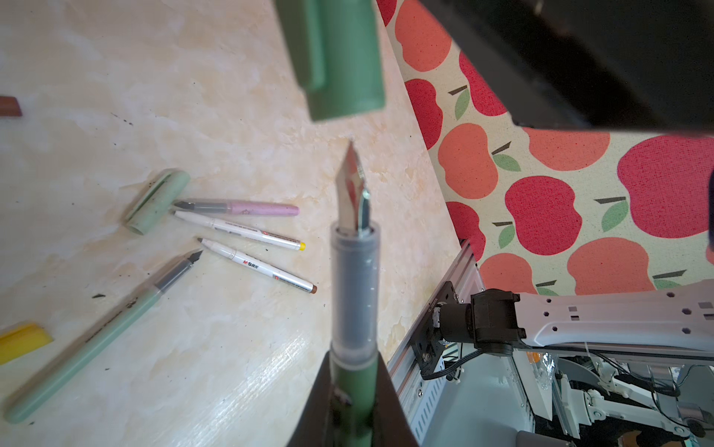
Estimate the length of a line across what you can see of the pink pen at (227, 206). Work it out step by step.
Physical size ≈ 12.1 cm
Edges: (174, 205), (299, 209)
Size in pixels = √((299 - 174)² + (209 - 205)²) = 125 px
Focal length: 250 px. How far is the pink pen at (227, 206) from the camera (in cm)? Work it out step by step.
Depth = focal length × physical size / size in pixels = 250 × 12.1 / 125 = 24.2 cm
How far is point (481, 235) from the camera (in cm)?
69.5
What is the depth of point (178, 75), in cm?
24.0
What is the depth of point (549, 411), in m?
0.77
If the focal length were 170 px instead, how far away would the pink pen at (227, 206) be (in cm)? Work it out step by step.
Depth = focal length × physical size / size in pixels = 170 × 12.1 / 125 = 16.5 cm
